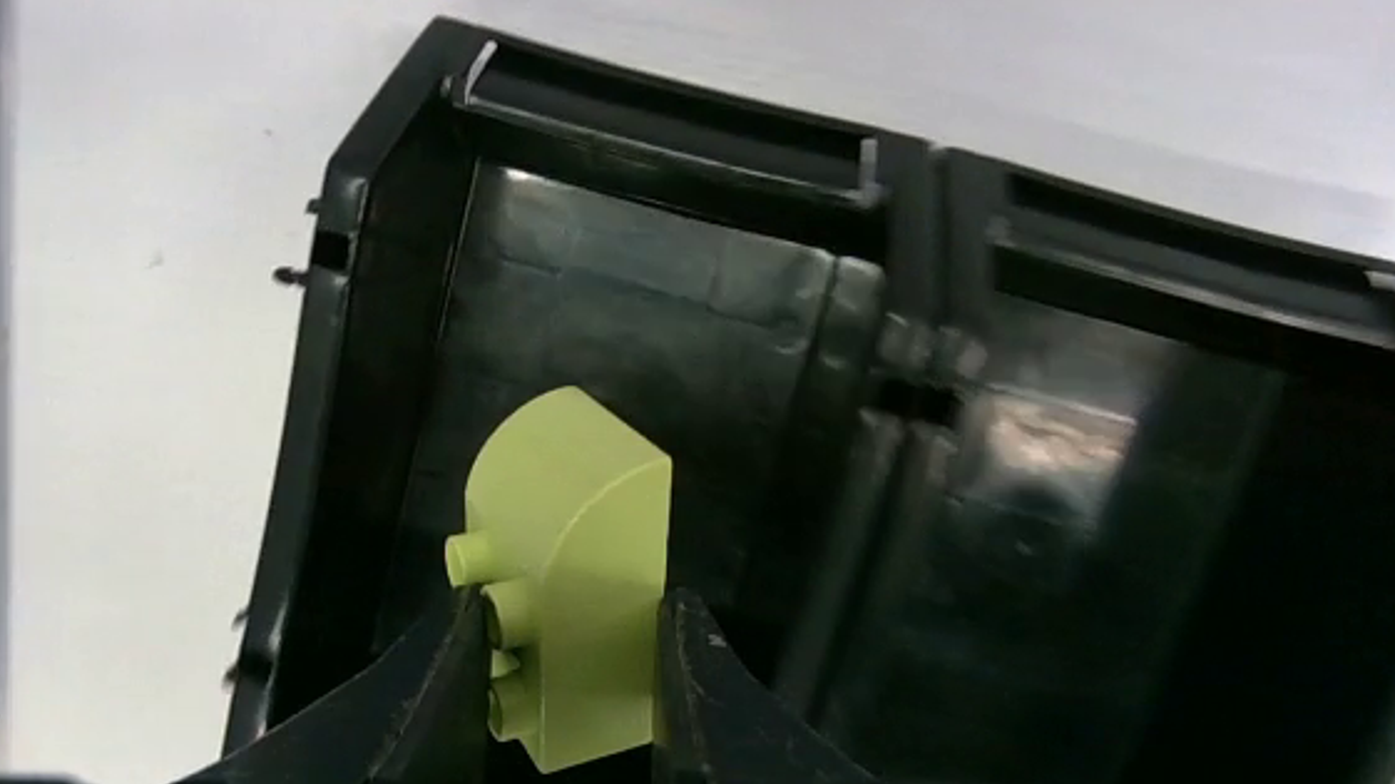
Is the yellow-green brick more than 8 cm wide, edge to edge? Answer: no
Can you estimate how long the yellow-green brick is (cm)? Answer: 5.9
Who's farther from the camera here, the yellow-green brick or the black tray? Answer: black tray
